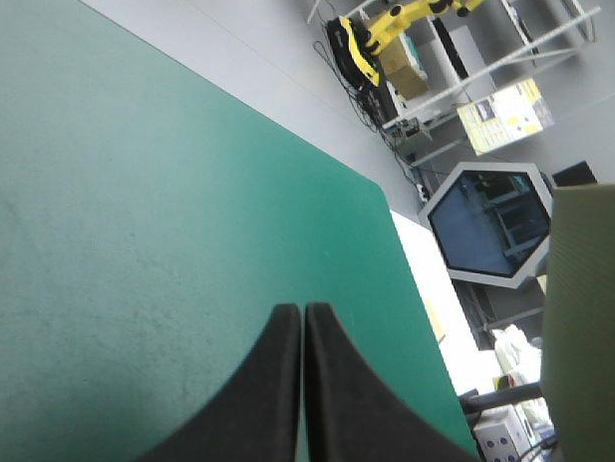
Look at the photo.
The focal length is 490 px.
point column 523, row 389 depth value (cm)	117
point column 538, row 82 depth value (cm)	401
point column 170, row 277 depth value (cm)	44
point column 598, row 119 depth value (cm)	375
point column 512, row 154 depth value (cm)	411
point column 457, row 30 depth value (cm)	429
